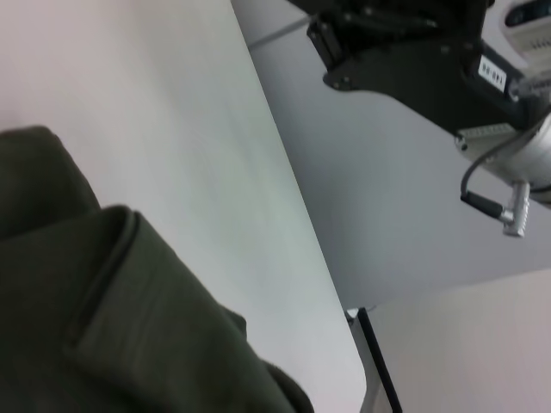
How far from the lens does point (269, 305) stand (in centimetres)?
47.3

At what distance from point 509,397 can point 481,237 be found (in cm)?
228.9

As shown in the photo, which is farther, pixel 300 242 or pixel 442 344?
pixel 442 344

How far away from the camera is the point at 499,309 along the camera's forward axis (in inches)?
94.23

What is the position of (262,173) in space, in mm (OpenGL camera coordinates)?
(-8, 38, -540)

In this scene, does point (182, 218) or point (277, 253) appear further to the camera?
point (277, 253)

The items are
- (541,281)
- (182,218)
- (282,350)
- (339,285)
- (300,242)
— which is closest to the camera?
(182,218)

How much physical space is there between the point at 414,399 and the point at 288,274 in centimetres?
248.9

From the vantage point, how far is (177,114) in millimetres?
429

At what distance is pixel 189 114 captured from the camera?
0.446 m

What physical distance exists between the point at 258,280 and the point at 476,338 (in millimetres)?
2306

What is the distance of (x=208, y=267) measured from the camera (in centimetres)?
40.6

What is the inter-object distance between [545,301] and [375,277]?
198.6cm

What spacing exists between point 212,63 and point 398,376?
2.526 m

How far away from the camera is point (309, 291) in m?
0.562

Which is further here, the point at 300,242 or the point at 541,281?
the point at 541,281

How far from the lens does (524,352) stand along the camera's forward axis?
241.4 cm

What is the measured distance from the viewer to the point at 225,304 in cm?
41.2

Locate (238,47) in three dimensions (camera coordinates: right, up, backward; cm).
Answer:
(-3.4, 17.9, -57.9)

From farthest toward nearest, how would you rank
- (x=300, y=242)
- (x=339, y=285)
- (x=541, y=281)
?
(x=541, y=281) > (x=339, y=285) > (x=300, y=242)

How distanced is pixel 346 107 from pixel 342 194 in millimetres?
105

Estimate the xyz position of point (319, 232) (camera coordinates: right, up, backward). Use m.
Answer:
(0.063, -0.029, -0.662)

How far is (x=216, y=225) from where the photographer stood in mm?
433
